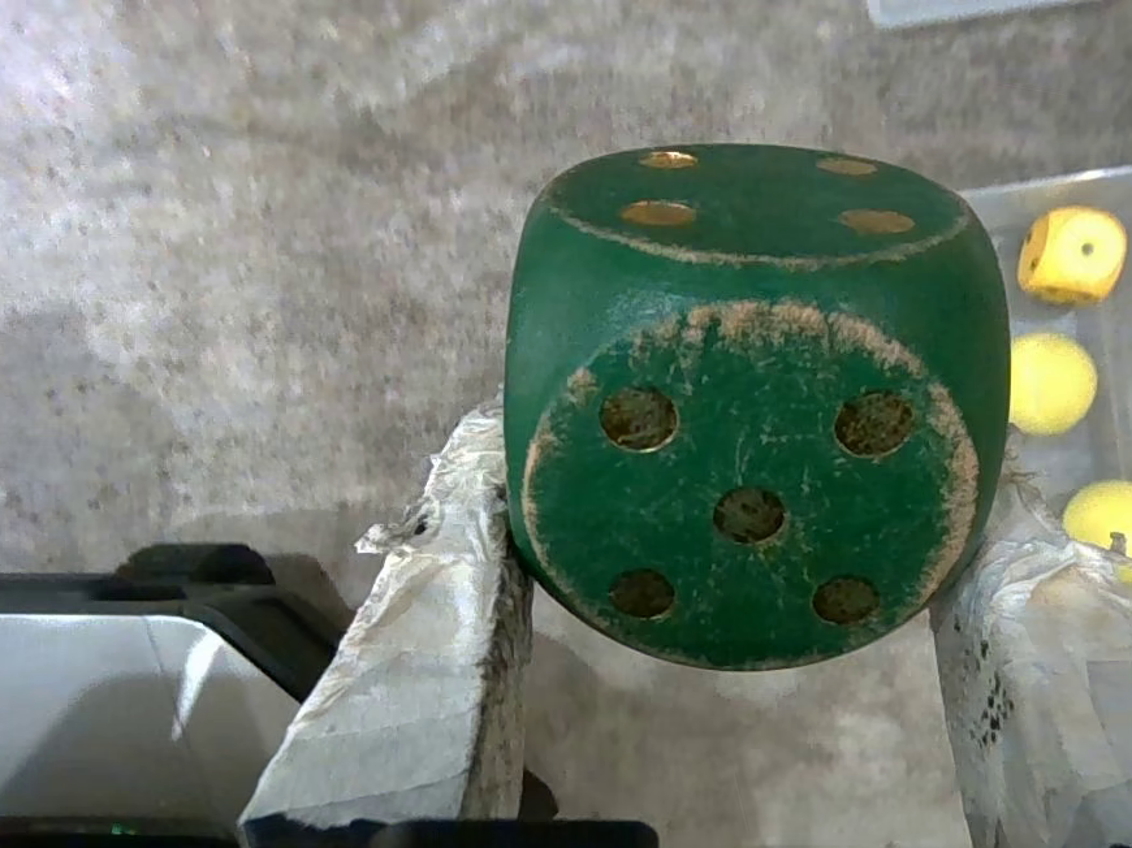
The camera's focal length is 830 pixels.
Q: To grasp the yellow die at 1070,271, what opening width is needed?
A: 6.1 cm wide.
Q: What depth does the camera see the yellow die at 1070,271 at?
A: The depth is 52.2 cm.
